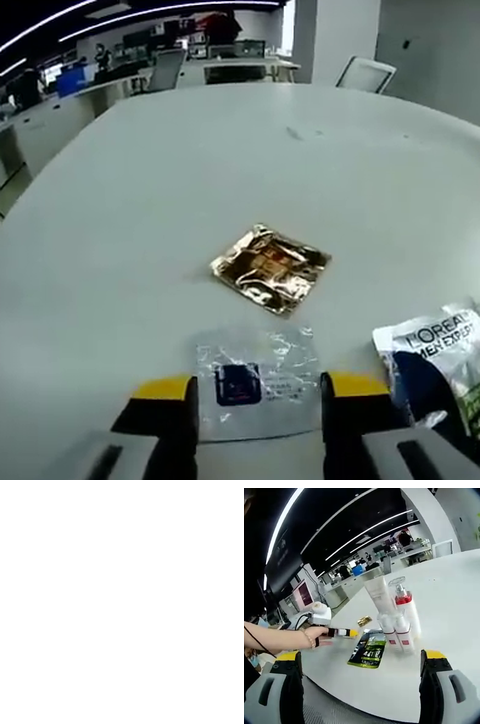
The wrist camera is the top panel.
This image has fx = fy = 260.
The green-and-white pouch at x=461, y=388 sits 9.1 centimeters from the camera.
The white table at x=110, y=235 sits 21.2 centimeters from the camera.
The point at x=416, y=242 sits 19.0 centimeters from the camera.
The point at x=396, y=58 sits 216.3 centimeters from the camera.
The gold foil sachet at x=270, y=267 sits 17.6 centimeters from the camera.
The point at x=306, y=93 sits 64.6 centimeters from the camera.
